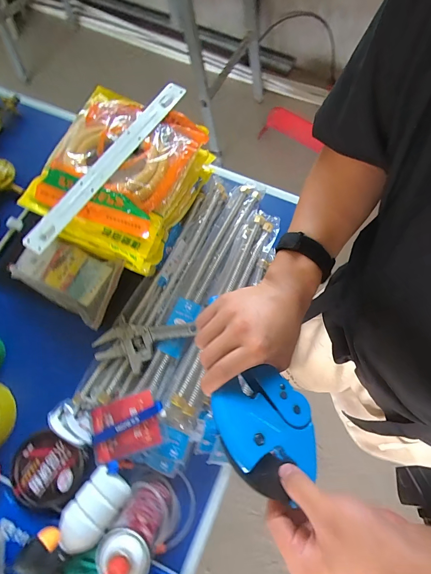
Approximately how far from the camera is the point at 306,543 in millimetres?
243

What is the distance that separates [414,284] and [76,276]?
56.4 cm

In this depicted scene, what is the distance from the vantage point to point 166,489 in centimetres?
52.0

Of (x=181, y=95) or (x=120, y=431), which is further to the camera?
(x=181, y=95)

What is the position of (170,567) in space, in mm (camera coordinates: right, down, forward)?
(-75, 462, 497)

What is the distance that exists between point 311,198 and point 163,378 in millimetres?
397

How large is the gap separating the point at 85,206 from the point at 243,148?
1.422 metres

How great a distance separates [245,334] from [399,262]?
6.19 inches

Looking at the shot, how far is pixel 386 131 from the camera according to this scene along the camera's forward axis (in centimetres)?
27.6

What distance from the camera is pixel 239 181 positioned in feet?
2.338

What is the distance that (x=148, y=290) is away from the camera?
608 millimetres

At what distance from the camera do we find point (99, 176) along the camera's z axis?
0.514 metres

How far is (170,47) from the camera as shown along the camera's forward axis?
5.472 ft

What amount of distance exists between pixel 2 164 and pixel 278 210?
2.116 feet

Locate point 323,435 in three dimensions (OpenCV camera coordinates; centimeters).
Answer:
(48.1, 66.5, 134.4)

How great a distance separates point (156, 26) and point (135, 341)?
191.5 cm

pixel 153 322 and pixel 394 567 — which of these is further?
pixel 153 322

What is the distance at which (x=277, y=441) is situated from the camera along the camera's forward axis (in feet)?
0.943

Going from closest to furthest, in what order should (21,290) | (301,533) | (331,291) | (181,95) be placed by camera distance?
(301,533) → (331,291) → (181,95) → (21,290)

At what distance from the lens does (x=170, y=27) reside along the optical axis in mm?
1667

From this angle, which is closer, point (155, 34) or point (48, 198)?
point (48, 198)

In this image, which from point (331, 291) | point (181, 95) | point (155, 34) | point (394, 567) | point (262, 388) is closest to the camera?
point (394, 567)

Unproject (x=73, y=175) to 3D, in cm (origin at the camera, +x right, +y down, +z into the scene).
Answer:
(-24.1, -18.9, 51.2)
